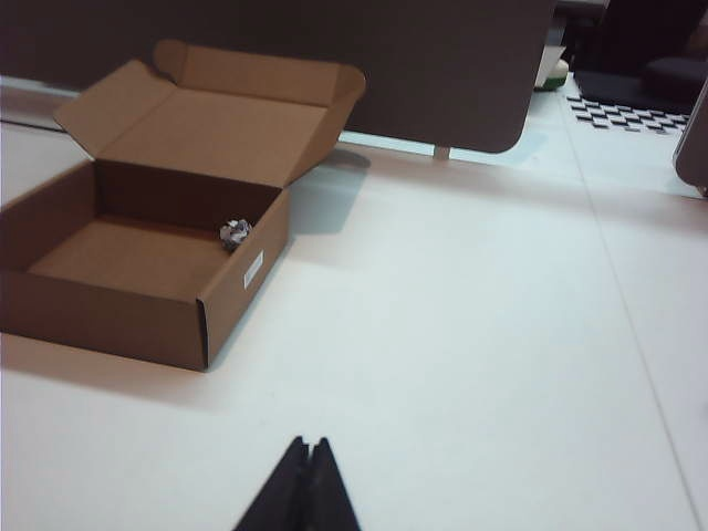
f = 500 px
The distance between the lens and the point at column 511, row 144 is 27 inches.
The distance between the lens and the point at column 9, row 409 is 13 inches.
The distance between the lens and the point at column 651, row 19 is 94 inches.
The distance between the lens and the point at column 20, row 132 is 27 inches.
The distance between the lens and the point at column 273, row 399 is 13 inches.
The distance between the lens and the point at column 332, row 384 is 14 inches.
